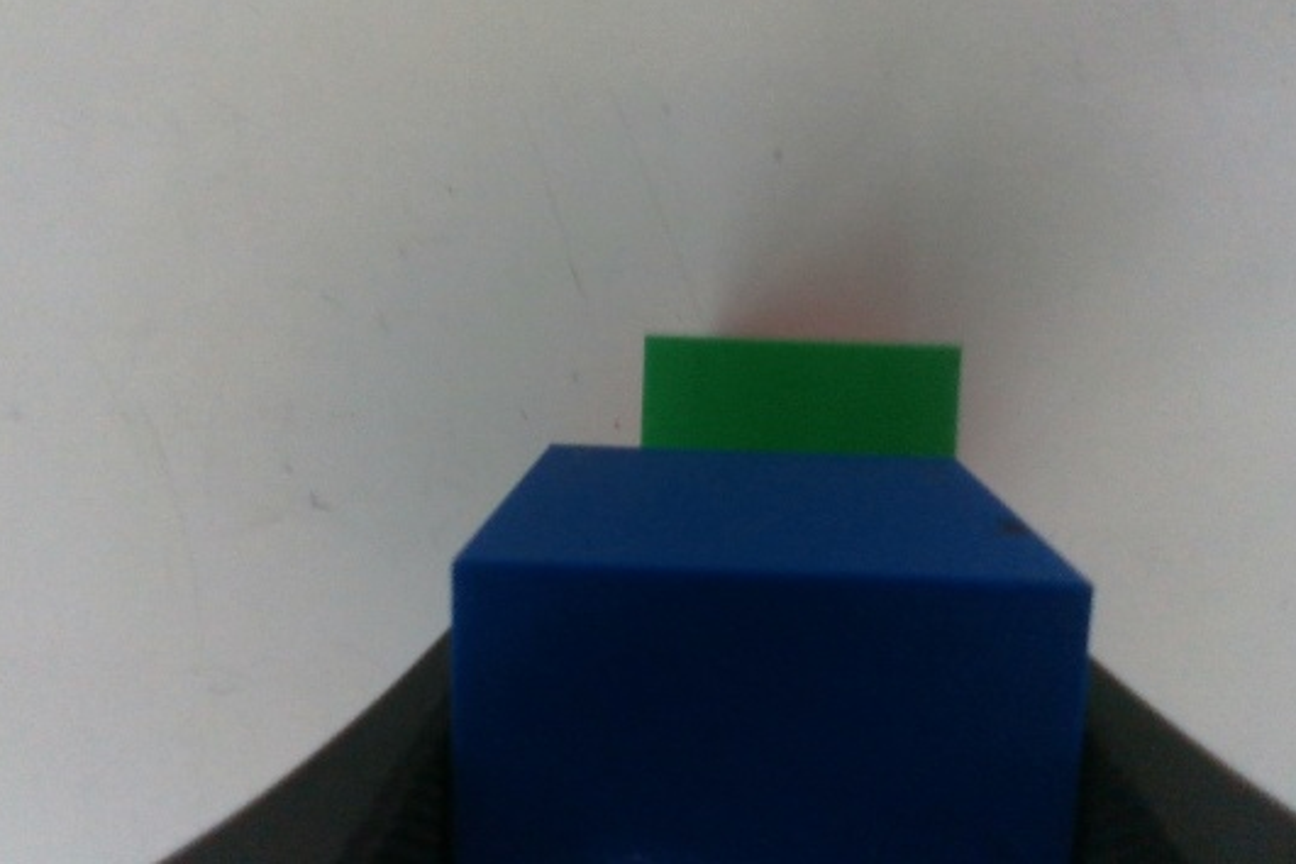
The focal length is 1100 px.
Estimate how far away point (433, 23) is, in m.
0.264
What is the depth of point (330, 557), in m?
0.266
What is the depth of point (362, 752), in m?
0.089
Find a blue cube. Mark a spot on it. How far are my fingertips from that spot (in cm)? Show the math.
Where the fingertips would meet: at (733, 727), depth ≈ 11.9 cm
Blue cube: at (770, 633), depth ≈ 9.0 cm
Forward = object depth − fingertip depth = 9.0 − 11.9 = -2.9 cm
Right of the fingertips ≈ 0.1 cm
Down from the fingertips ≈ -1.5 cm
Straight-line distance = √(forward² + right² + down²) = √((-2.9)² + 0.1² + (-1.5)²) = 3.3 cm
